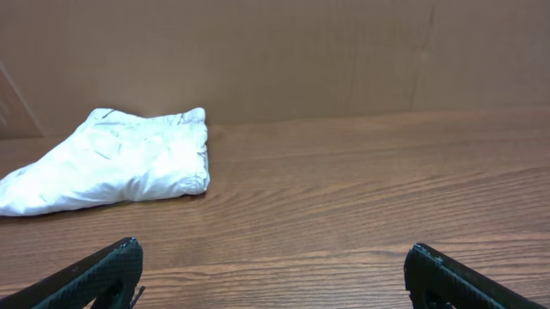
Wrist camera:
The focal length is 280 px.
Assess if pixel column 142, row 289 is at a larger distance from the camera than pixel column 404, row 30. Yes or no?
No

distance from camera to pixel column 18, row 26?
Roughly 19 inches

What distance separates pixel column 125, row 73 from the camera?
Roughly 21 inches

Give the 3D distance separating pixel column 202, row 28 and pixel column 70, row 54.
Roughly 10 inches

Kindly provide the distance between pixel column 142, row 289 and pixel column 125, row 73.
Roughly 17 inches

